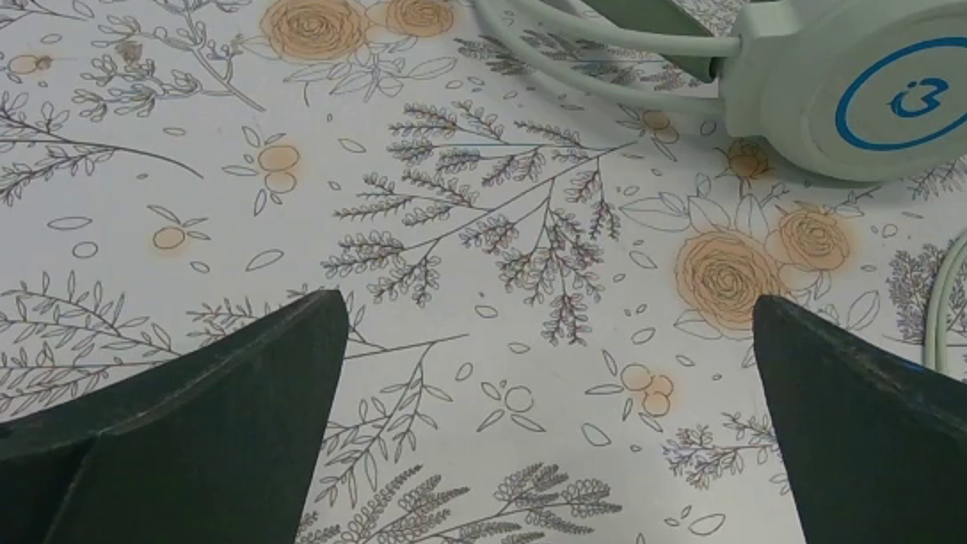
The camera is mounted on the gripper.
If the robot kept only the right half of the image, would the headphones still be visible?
Yes.

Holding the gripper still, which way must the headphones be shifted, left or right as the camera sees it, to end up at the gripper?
Left.

